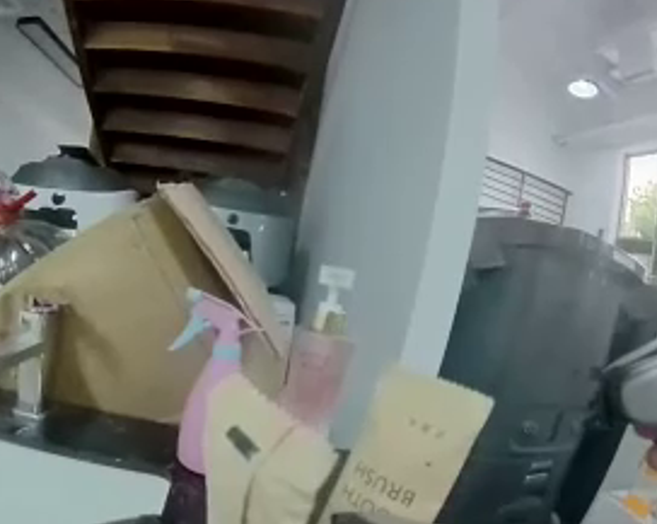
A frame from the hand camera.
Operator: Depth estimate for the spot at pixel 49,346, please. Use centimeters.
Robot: 38.1 cm
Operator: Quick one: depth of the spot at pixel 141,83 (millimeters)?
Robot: 1932 mm
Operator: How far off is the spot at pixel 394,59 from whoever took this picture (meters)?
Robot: 1.182 m
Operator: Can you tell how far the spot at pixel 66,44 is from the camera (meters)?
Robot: 2.392 m
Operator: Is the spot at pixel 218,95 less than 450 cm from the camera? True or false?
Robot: true
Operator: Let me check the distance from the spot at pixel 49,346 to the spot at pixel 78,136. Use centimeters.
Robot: 375.7 cm
